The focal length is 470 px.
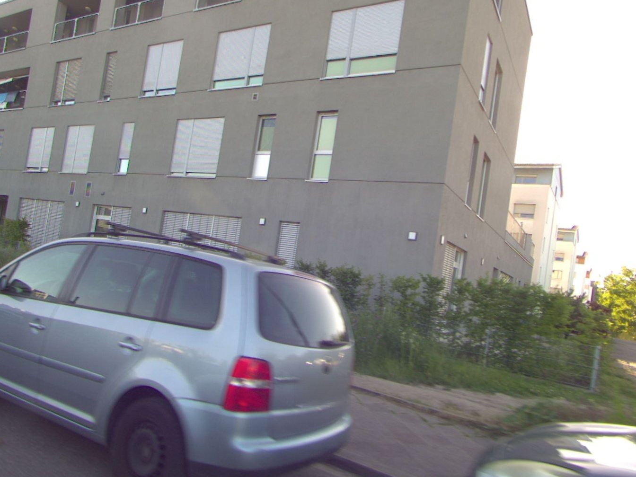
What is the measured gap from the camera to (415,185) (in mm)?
14774

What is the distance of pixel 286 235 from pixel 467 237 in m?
6.73

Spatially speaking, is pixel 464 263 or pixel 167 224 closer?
pixel 464 263

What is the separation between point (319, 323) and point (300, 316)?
0.70 ft

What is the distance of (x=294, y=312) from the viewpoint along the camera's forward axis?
121 inches

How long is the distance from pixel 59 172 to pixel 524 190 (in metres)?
38.4

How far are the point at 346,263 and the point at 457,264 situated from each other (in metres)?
4.82

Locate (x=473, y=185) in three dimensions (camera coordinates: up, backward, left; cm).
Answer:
(186, -1752, -578)

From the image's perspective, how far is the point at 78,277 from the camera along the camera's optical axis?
359 centimetres

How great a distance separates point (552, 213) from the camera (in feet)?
154

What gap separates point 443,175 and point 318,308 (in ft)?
38.7

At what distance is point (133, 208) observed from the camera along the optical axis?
2145 cm

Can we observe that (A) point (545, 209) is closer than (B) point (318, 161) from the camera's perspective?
No

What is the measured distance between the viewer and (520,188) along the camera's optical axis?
44.5 metres

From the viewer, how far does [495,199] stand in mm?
21036

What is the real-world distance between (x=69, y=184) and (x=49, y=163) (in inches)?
96.7

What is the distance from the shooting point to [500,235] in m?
23.1

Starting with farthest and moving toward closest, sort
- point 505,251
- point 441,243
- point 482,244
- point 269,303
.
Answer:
point 505,251
point 482,244
point 441,243
point 269,303

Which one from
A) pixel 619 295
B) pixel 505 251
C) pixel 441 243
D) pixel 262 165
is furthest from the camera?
pixel 619 295

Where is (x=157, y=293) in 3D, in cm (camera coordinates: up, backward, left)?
(-34, -302, 105)

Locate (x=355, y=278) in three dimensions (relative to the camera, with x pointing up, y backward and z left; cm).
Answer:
(-103, -1240, -100)

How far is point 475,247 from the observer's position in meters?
18.8
